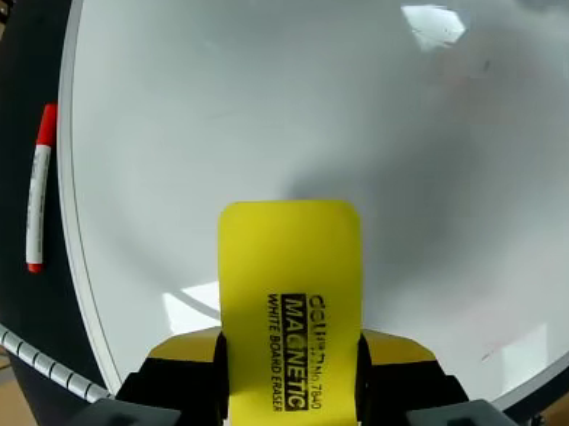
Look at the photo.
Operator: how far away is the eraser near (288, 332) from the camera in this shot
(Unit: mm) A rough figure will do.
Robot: About 92 mm
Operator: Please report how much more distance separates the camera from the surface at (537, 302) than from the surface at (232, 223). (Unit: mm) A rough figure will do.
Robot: About 71 mm
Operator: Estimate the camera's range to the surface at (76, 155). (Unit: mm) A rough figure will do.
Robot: About 194 mm
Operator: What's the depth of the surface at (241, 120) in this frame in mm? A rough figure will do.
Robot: About 187 mm
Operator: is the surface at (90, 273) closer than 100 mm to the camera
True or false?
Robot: False
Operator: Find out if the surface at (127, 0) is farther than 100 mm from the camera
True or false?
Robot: True
